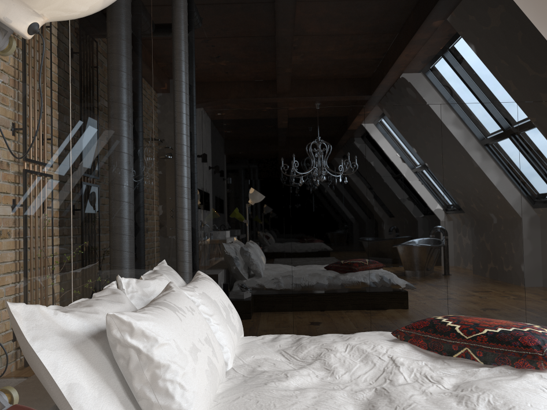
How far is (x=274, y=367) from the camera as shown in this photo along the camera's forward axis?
2137mm

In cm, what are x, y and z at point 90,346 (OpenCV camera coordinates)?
(-48, 37, 135)

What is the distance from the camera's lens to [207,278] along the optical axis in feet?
8.70

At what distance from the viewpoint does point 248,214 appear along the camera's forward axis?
442cm

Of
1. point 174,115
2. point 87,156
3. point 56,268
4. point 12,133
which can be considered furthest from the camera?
point 174,115

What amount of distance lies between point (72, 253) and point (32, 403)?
755 millimetres

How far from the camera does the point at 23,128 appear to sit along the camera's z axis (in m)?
1.74

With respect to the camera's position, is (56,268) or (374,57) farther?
(374,57)

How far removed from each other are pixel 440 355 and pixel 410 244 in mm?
2144

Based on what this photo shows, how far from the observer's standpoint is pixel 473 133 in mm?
4416

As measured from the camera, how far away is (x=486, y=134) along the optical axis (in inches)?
174

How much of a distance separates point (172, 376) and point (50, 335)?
0.32 m

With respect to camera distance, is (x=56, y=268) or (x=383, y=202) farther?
(x=383, y=202)

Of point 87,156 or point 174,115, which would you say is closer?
point 87,156

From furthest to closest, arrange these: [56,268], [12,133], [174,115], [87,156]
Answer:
1. [174,115]
2. [87,156]
3. [56,268]
4. [12,133]

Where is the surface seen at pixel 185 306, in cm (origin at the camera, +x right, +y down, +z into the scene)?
(-30, 35, 175)

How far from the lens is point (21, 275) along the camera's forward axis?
1.69 metres

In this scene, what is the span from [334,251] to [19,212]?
9.99 feet

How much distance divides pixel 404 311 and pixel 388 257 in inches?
19.0

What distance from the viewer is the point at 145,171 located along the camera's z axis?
3.30 metres

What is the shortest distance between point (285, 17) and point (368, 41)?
746mm

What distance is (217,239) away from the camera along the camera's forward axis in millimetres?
4409

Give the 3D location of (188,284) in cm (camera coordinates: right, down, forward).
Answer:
(-38, 36, 230)
